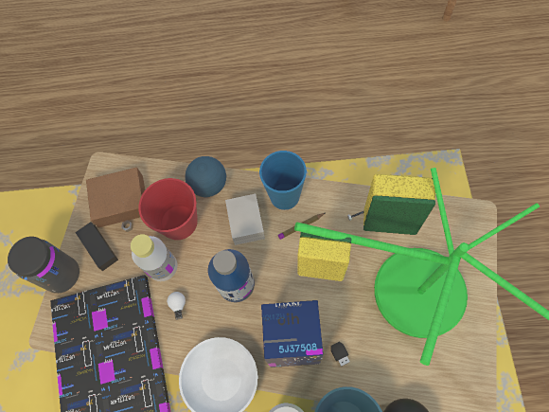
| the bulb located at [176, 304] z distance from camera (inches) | 28.9 |
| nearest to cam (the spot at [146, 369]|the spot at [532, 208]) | spot at [532, 208] |
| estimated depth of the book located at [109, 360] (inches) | 28.2 |
